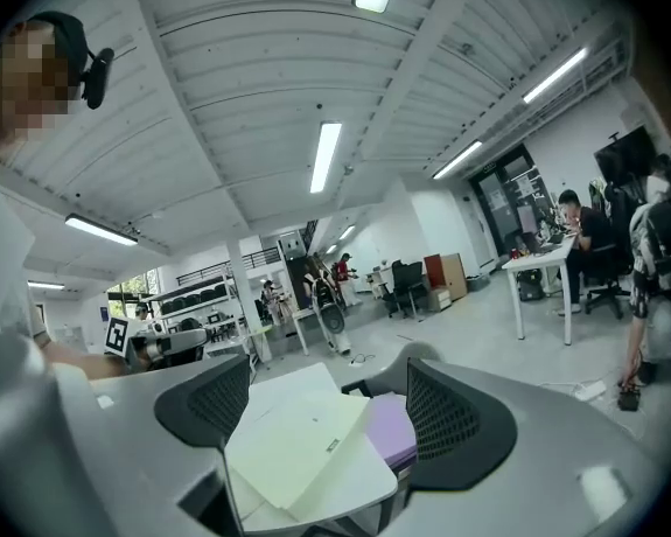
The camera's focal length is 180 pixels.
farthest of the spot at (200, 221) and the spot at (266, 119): spot at (200, 221)
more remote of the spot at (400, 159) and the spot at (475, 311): spot at (400, 159)
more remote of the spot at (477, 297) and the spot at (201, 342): spot at (477, 297)
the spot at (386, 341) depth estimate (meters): 2.51
